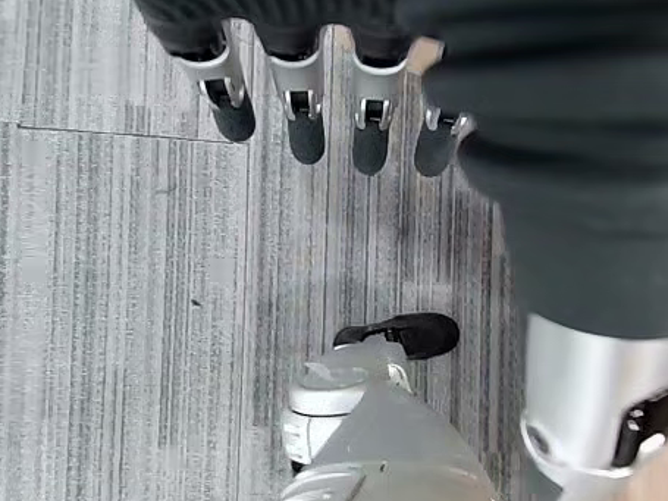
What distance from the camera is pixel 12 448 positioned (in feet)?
2.023

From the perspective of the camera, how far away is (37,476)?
61.6cm

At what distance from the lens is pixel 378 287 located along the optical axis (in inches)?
26.92

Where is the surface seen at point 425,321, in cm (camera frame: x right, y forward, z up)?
(13.6, 67.9, -10.5)

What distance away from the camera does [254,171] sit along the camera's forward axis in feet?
2.233

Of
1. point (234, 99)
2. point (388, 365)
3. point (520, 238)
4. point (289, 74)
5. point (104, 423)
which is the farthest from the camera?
point (104, 423)

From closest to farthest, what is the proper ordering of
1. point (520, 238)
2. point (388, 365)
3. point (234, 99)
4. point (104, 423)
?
1. point (520, 238)
2. point (234, 99)
3. point (388, 365)
4. point (104, 423)

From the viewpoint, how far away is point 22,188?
0.650 m

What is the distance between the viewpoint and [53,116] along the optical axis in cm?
66.2

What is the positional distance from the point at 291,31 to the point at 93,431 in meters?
0.667

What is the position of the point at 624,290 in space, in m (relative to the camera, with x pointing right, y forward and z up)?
(0.046, 0.073, -0.006)

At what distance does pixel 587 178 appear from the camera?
0.061 meters

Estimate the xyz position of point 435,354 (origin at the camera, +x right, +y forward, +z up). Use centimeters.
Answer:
(15.2, 67.9, -15.6)

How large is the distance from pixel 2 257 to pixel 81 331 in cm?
14.4

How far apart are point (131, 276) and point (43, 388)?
0.190m

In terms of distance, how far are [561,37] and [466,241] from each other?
2.208ft

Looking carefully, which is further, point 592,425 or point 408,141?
point 408,141

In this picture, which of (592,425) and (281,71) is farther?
(281,71)

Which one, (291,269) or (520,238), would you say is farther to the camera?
(291,269)

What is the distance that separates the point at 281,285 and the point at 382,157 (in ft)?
1.637

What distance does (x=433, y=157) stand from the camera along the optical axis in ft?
0.547

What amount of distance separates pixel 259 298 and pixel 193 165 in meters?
0.212

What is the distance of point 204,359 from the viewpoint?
0.650 metres
